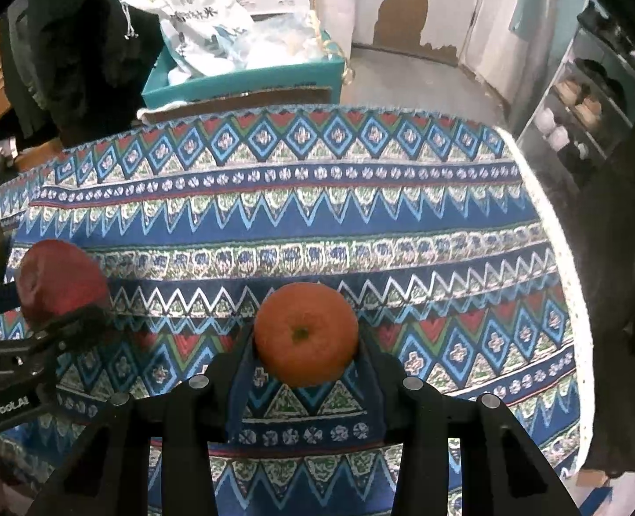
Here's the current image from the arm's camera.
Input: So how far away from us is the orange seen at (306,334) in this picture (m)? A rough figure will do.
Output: About 0.09 m
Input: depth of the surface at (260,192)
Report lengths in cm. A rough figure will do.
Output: About 22 cm
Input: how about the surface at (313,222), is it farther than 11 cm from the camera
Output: Yes
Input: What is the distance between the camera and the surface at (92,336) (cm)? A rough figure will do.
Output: About 11 cm
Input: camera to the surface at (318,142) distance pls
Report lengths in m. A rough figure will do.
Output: About 0.24 m
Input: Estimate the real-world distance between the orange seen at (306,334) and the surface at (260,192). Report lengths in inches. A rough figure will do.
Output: About 6 in
